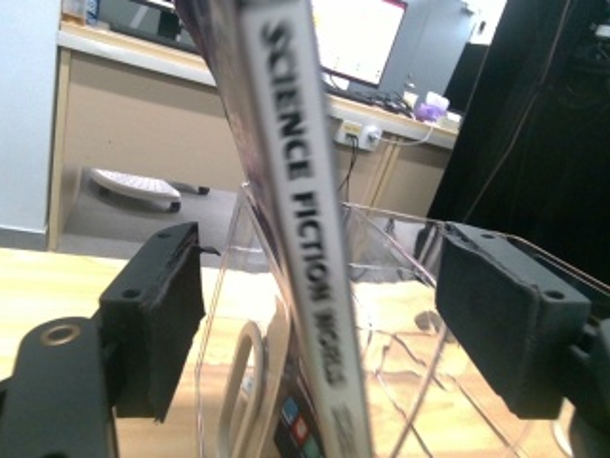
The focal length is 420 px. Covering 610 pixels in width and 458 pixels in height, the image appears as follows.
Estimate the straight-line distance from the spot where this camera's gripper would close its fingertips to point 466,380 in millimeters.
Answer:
340

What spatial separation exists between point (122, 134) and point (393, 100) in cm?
113.0

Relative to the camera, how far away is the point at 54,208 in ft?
4.207

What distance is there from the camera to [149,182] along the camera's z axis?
186.0 cm

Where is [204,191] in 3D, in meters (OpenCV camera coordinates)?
(-0.540, -0.200, 2.196)

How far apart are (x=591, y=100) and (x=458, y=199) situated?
18.41 inches

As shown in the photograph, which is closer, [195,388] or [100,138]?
[195,388]

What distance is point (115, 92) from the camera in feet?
3.982

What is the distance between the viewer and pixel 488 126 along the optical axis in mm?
1399

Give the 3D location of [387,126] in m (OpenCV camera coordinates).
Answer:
(0.305, -0.379, 1.561)

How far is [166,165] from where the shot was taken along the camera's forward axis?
4.486 feet

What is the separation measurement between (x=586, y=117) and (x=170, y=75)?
4.132 feet

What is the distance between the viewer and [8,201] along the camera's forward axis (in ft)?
3.988

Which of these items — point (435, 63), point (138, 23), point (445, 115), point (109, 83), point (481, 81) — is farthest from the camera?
point (435, 63)

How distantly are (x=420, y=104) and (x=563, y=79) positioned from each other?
57.1 cm

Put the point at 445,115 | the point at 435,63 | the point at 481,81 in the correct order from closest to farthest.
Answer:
the point at 481,81 → the point at 445,115 → the point at 435,63

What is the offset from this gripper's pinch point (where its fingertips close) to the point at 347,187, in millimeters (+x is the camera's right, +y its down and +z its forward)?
(163, -168, 1529)

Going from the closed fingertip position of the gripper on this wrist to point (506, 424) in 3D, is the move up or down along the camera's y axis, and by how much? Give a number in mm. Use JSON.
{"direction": "down", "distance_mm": 154}

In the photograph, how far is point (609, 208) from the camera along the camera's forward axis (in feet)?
4.166

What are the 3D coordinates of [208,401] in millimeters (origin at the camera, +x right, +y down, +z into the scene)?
(-65, 116, 273)

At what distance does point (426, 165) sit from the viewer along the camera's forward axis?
1.702m

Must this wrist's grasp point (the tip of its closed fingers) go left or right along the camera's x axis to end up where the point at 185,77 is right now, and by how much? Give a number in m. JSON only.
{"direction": "left", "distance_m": 0.367}

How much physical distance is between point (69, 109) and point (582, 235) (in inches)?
63.14

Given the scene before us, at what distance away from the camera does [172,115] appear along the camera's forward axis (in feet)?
4.262

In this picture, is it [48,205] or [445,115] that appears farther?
[445,115]

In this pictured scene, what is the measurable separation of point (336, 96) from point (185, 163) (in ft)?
2.068

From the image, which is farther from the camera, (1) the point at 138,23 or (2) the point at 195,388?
(1) the point at 138,23
